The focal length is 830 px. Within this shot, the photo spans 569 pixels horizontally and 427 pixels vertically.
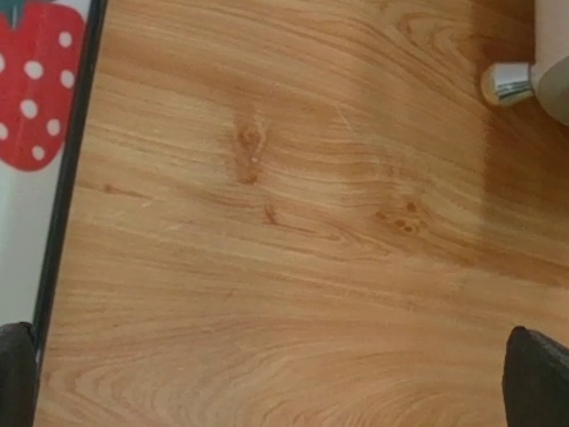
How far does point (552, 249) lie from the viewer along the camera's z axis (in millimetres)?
460

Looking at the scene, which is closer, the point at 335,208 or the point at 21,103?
the point at 21,103

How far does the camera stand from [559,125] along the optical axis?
1.553 feet

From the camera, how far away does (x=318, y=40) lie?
409 millimetres

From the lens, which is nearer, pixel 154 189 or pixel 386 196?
pixel 154 189

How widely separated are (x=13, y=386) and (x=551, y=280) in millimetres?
377

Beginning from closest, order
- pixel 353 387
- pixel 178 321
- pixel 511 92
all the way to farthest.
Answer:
pixel 178 321 < pixel 353 387 < pixel 511 92

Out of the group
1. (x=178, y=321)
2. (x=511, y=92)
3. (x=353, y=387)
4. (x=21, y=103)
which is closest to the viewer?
(x=21, y=103)

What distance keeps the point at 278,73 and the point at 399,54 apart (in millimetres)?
72

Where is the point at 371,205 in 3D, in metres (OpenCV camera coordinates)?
(0.042, -0.003, 0.410)

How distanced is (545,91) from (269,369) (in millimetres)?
190

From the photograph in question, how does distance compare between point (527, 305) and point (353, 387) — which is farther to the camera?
point (527, 305)

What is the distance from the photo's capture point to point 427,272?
1.381 feet

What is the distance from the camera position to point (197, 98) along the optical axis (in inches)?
14.83

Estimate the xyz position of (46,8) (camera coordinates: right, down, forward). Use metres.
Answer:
(-0.098, -0.084, 0.345)

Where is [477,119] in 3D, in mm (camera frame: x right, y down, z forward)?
(103, -50, 448)

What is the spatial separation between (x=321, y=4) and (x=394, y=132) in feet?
0.239

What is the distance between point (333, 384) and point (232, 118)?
0.132 meters

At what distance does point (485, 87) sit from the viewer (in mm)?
449

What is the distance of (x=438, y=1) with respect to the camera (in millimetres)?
446

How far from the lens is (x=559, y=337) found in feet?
1.492

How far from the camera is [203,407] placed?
35.9cm

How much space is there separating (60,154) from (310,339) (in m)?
0.141
